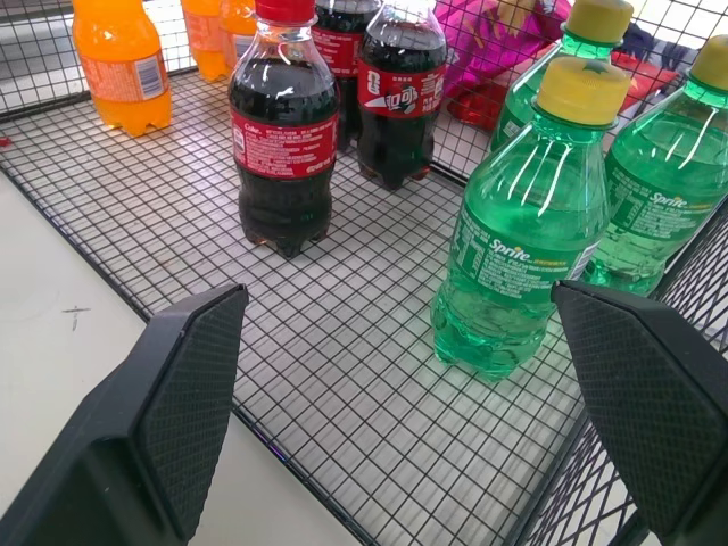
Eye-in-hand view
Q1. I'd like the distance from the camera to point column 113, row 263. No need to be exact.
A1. 284 mm from the camera.

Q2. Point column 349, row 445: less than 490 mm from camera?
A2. yes

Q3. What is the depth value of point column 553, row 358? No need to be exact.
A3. It's about 268 mm away.

